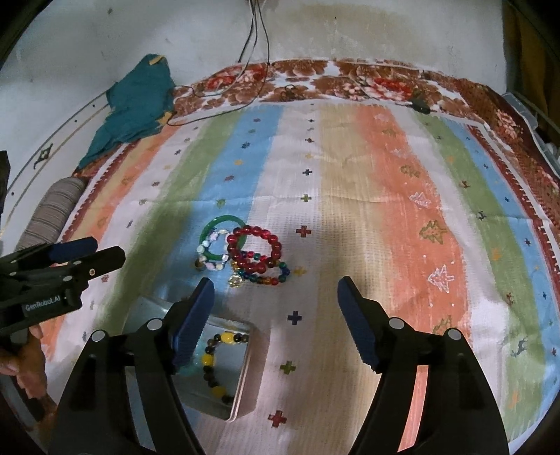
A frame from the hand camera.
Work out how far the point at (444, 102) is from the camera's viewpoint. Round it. I'd say 48 centimetres.
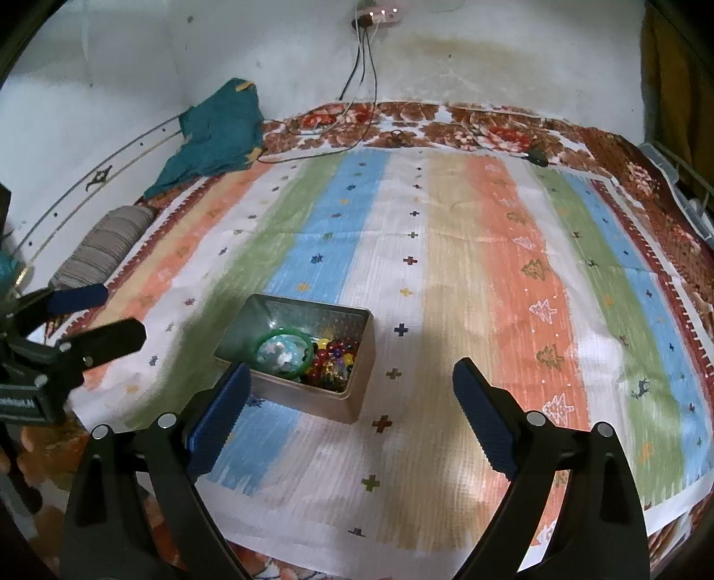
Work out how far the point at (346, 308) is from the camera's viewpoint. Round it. I'd say 26 centimetres.
